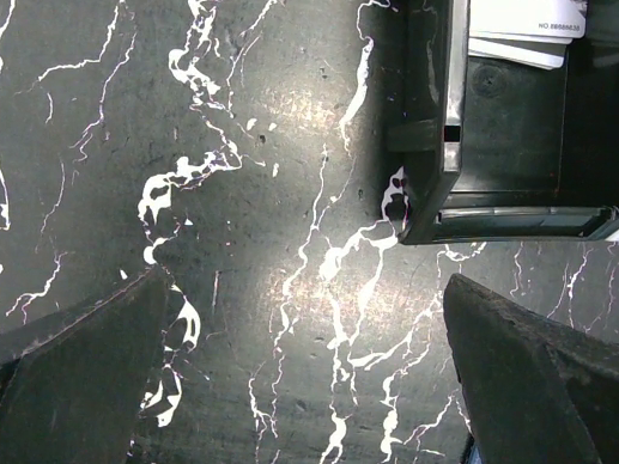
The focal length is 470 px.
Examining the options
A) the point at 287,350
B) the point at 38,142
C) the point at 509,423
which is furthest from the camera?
the point at 287,350

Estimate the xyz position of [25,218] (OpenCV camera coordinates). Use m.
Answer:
(-0.153, -0.007, 0.251)

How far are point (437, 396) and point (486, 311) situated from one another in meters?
0.207

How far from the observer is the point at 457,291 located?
0.444ft

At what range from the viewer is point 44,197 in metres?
0.251

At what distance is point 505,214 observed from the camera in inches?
9.37

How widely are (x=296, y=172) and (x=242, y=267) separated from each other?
62 millimetres

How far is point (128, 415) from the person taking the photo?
0.396 feet

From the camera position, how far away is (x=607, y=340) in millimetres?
309

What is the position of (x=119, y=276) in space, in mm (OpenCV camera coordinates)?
(-106, 25, 262)

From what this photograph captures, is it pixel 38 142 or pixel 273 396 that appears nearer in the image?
pixel 38 142

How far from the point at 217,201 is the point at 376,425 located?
171 mm

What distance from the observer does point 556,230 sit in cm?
24.9

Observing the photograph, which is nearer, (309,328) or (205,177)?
(205,177)

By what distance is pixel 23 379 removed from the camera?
7.7 cm

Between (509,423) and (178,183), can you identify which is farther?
(178,183)

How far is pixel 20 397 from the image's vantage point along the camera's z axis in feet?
0.250

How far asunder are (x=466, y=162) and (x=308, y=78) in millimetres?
105

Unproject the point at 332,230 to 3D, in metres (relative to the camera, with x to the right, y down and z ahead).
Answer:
(0.013, -0.001, 0.274)

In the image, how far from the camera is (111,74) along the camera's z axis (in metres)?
0.245

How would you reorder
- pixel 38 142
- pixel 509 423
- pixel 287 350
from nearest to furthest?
pixel 509 423 → pixel 38 142 → pixel 287 350

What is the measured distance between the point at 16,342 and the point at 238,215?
18.1cm

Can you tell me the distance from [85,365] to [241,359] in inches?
7.37
